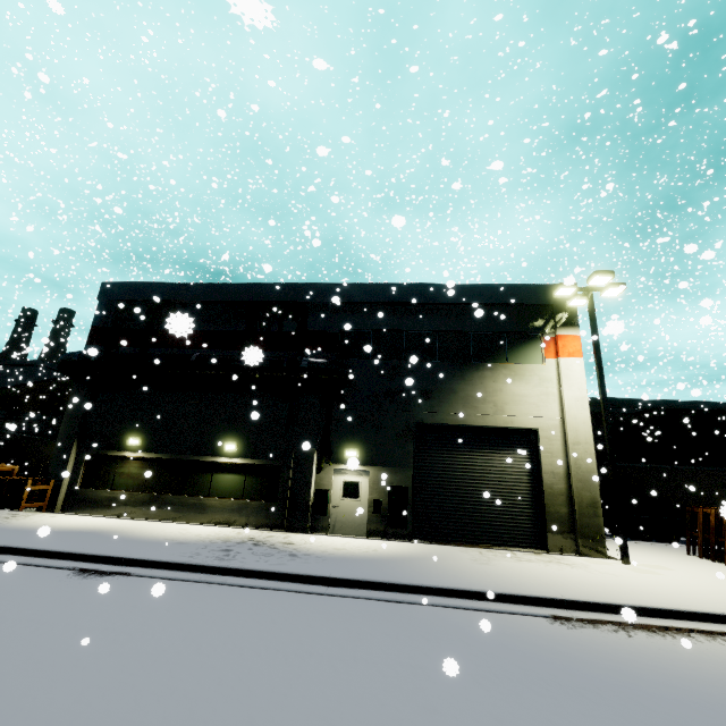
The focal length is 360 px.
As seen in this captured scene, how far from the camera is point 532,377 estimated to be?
50.5 ft

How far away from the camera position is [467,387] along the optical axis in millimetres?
15531

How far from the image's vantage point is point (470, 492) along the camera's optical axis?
14562 millimetres

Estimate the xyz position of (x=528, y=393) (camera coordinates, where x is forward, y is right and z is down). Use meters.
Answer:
(15.21, 6.92, 1.26)

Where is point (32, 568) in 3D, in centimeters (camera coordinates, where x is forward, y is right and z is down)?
(827, -753, 469)

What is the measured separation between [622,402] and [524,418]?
27806 mm

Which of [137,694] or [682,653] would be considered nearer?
[137,694]

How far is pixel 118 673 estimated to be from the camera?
174 inches

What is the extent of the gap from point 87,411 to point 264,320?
9.17 metres

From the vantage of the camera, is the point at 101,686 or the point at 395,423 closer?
the point at 101,686

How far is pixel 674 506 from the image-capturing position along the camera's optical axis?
63.0ft

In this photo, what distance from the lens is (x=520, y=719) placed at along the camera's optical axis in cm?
401

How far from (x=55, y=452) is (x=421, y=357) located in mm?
16935

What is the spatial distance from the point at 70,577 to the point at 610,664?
10.3 m

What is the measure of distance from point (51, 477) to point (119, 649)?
49.4 ft

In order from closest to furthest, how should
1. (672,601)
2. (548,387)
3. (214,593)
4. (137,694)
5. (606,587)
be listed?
(137,694) < (214,593) < (672,601) < (606,587) < (548,387)

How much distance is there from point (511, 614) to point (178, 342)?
16.8 metres

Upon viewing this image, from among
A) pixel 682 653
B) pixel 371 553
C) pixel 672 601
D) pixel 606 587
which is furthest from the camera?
pixel 371 553

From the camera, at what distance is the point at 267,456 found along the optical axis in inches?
610

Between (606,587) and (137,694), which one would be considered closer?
(137,694)

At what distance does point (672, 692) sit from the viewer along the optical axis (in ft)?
15.7

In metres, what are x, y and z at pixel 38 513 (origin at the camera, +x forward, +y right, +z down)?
(14.38, -12.87, 5.95)

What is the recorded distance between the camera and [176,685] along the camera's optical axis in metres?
4.24
